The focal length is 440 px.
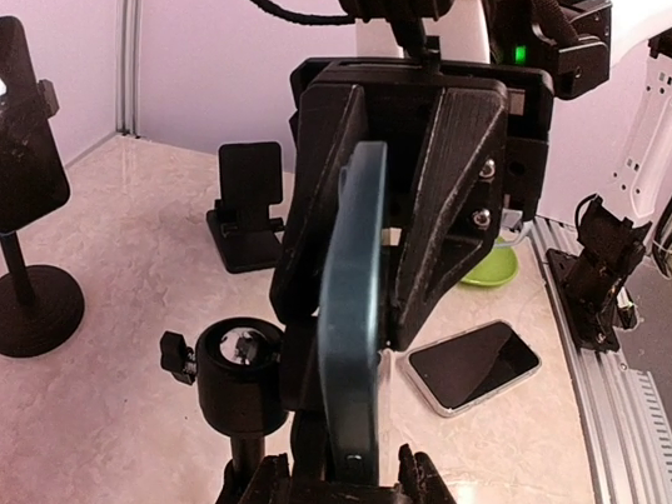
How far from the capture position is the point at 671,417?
1.277 ft

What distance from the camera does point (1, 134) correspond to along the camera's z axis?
0.727 feet

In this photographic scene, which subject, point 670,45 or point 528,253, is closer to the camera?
point 670,45

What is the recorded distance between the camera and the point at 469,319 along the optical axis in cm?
47.7

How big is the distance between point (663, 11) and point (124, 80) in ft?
2.518

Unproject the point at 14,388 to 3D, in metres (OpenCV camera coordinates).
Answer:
(-0.270, 0.114, 0.291)

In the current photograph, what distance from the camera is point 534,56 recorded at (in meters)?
0.196

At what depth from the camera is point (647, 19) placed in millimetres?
207

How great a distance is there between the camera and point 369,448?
0.242ft

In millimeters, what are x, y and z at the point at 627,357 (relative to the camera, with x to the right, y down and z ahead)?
(367, 132, 463)

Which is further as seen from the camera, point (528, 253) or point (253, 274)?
point (528, 253)

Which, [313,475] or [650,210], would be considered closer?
[313,475]

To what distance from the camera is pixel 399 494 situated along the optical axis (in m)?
0.072

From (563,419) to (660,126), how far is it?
318 millimetres

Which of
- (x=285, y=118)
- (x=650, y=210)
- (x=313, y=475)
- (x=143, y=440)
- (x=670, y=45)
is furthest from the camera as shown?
(x=285, y=118)

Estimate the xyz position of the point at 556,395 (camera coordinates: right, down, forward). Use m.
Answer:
(0.228, 0.149, 0.403)

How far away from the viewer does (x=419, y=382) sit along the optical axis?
15.02 inches

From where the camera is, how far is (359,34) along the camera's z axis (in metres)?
0.159

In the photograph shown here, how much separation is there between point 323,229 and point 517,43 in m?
0.162

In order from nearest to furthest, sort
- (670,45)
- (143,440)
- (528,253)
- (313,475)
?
1. (313,475)
2. (143,440)
3. (670,45)
4. (528,253)

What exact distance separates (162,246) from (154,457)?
0.255m

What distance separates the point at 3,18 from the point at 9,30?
1.1 cm

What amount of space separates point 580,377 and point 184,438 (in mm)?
407
